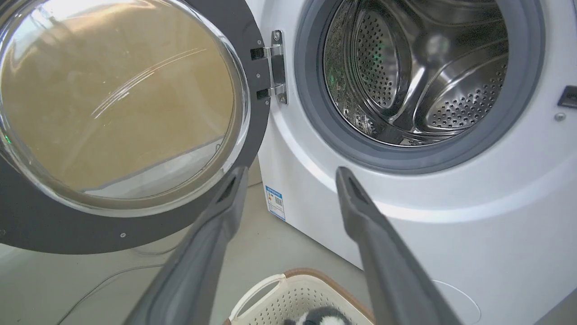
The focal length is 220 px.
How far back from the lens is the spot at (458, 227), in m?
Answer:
0.328 meters.
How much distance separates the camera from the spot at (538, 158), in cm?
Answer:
24.5 centimeters.
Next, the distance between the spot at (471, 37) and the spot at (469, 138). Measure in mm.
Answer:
389 millimeters.
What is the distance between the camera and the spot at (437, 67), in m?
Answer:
0.574 meters.
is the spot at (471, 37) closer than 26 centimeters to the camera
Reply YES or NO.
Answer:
NO.
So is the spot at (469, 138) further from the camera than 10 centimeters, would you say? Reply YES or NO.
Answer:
YES.
